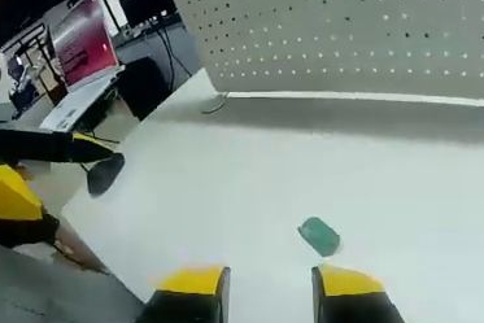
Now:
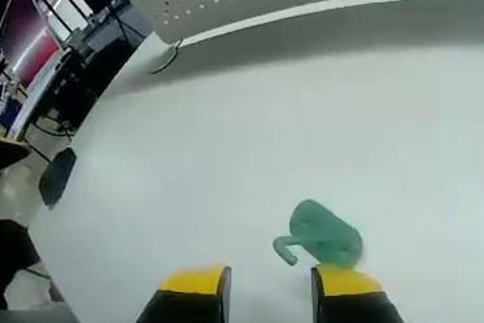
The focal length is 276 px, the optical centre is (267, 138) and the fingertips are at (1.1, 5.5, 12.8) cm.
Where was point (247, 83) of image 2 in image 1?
[281, 142]
